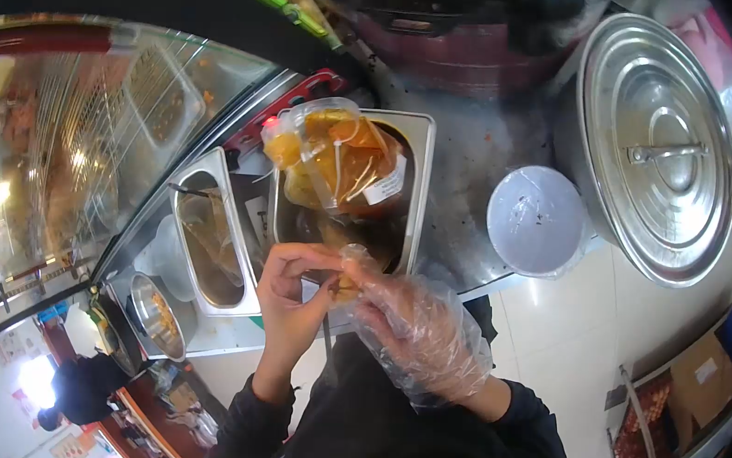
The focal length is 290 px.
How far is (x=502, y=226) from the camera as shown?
28.6 cm

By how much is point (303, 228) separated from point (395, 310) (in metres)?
0.149

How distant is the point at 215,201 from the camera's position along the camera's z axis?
0.257 meters

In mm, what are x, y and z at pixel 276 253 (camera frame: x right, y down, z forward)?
(-75, 20, 230)

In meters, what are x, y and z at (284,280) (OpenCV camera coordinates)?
(-0.072, 0.045, 0.243)

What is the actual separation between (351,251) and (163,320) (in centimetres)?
57.6

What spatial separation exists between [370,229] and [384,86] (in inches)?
7.08

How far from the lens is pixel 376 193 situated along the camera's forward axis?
0.240 m

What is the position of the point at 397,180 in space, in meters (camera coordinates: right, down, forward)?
(0.025, -0.039, 0.229)

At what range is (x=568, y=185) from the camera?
0.213m

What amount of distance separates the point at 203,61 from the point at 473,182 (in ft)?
1.127

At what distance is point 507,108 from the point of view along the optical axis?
28.0cm

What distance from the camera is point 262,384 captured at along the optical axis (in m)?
0.249

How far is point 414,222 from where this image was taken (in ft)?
0.800

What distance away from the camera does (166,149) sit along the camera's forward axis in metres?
0.275

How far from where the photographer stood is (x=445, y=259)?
1.094 ft
